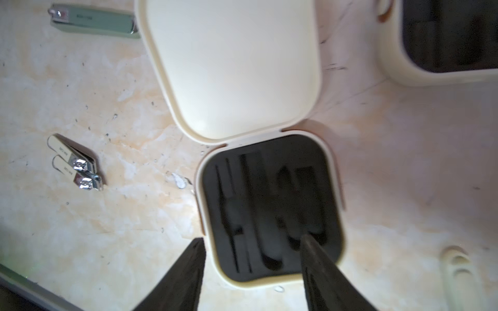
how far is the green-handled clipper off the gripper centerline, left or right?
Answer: The left/right displacement of the green-handled clipper relative to the tool tip is 15.9 centimeters to the left.
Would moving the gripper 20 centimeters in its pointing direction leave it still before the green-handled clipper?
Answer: nope
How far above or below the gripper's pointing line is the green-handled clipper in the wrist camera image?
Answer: The gripper's vertical error to the green-handled clipper, expressed in its own frame, is 11.9 centimeters up.
